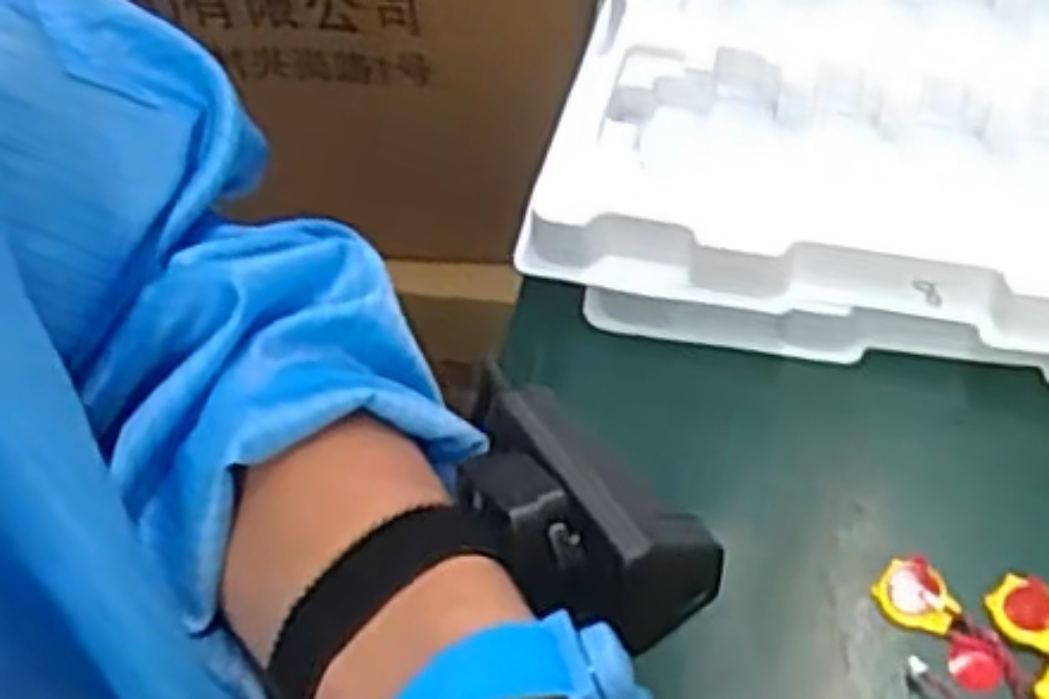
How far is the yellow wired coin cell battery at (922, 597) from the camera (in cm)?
39.4
